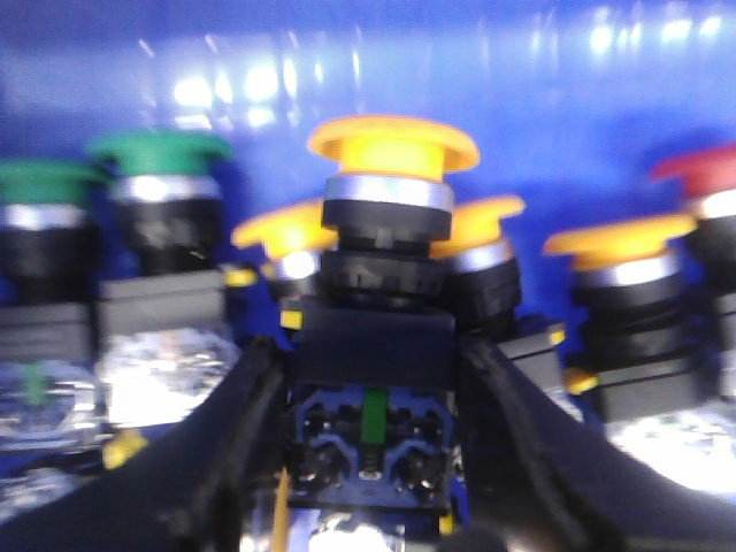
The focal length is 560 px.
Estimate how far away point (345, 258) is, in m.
0.123
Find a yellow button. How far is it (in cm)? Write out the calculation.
Pixel: (369, 144)
Endpoints: (310, 139), (478, 154)
Size in pixels = sqrt((478 - 310)^2 + (154 - 139)^2) = 169 px
True size: about 4.0 cm
Depth = focal length * true size / size in pixels = 560 * 4.0 / 169 = 13.3 cm
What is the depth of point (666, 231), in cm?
14.8
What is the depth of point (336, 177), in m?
0.129
